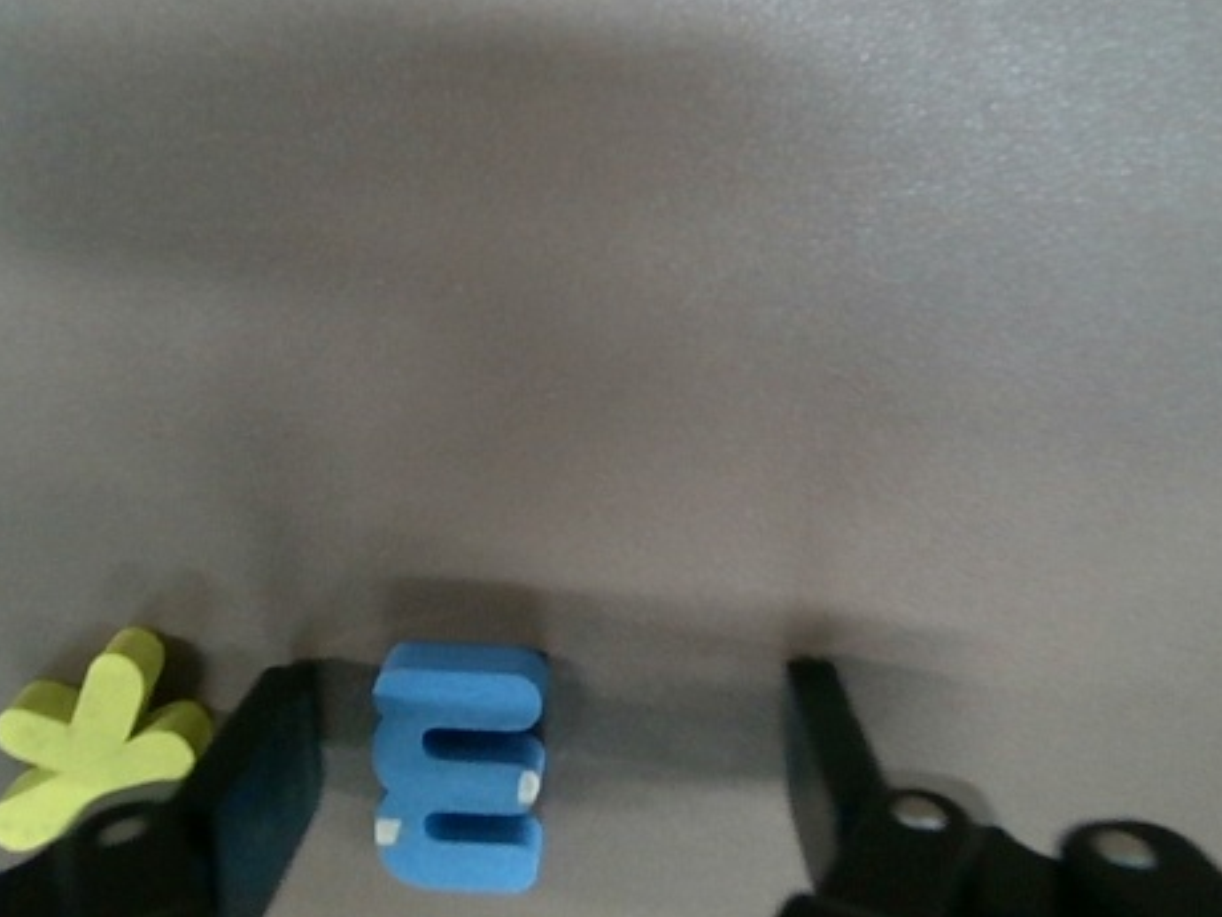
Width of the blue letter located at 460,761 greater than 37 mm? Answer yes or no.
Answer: No.
